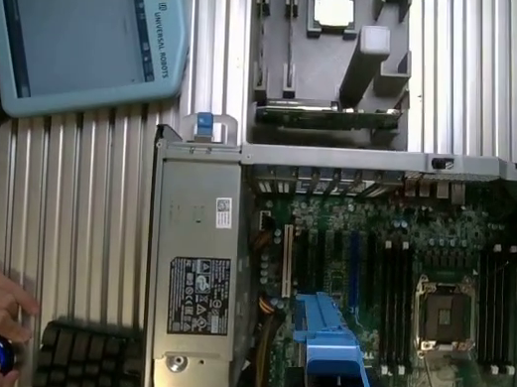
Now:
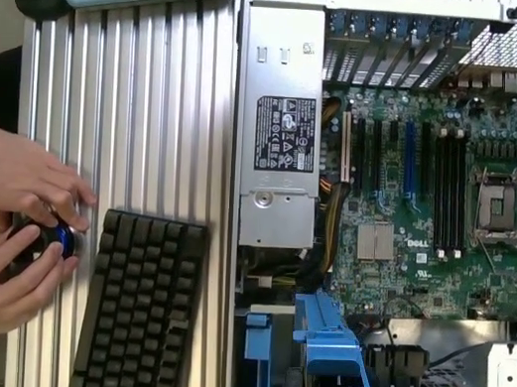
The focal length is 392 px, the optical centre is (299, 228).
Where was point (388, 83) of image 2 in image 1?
[334, 191]
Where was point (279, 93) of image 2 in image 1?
[192, 254]
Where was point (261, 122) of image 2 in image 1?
[174, 284]
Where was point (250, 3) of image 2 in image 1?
[163, 160]
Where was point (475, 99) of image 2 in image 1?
[423, 208]
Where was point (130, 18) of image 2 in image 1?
[73, 123]
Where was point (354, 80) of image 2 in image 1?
[298, 189]
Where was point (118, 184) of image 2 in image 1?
[61, 293]
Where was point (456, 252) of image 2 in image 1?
[400, 368]
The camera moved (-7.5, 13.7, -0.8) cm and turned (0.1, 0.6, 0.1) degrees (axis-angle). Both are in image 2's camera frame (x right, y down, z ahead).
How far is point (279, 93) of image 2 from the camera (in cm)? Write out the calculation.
Match in image 1: (192, 254)
Lens distortion: small
Without the rotation = (192, 254) rotated by (-0.1, -0.6, -0.1) degrees = (188, 255)
Parallax in y = 255 - 93 = 162 px
Pixels from centre = 255 - 228 = 27 px
Depth = (focal length × move down - pixels from centre × move ahead) / parallax = (392 × 13.7 - 27 × (-0.8)) / 162 = (5370.4 - (-21.6)) / 162 = 5392 / 162 = 33.3 cm
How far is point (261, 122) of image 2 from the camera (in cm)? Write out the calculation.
Match in image 1: (174, 284)
Lens distortion: small
Without the rotation = (174, 284) rotated by (-0.1, -0.6, -0.1) degrees = (170, 285)
Parallax in y = 285 - 122 = 163 px
Pixels from centre = 285 - 228 = 57 px
Depth = (focal length × move down - pixels from centre × move ahead) / parallax = (392 × 13.7 - 57 × (-0.8)) / 163 = (5370.4 - (-45.6)) / 163 = 5416 / 163 = 33.2 cm
